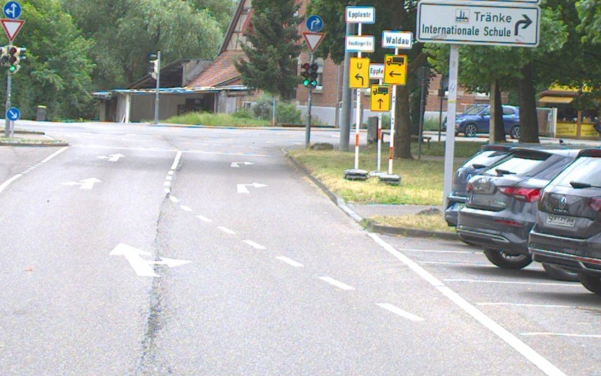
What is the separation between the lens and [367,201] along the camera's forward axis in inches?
1483

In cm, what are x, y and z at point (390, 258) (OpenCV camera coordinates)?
(101, 79, 2368)

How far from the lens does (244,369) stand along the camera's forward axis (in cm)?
1342

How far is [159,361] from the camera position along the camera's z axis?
13950mm

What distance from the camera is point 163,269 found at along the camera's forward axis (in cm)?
2198

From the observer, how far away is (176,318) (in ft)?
55.3

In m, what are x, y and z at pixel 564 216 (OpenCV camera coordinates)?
(2.41, 0.26, 19.22)

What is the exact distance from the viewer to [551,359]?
13.9 metres

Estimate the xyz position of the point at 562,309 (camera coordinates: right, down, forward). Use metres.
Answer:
(2.25, 1.03, 18.07)

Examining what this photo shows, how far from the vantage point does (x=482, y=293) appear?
19052 mm

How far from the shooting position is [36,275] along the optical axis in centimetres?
2119

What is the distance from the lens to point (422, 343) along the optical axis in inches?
585

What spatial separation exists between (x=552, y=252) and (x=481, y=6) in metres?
11.1
